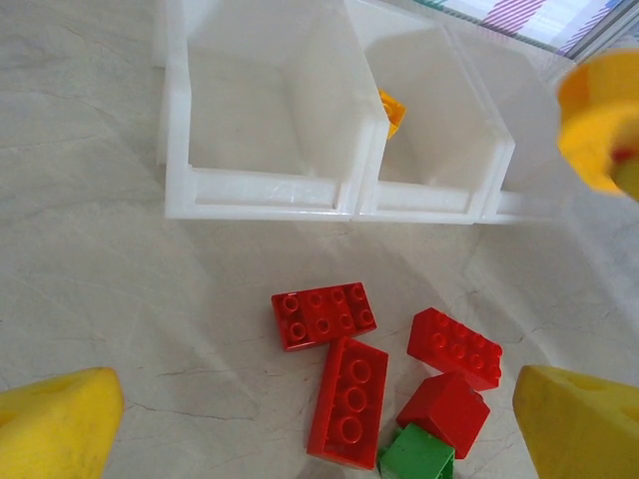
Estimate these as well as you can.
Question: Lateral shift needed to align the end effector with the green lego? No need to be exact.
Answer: Right by 6 cm.

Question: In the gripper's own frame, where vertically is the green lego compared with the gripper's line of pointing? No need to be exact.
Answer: Down by 13 cm.

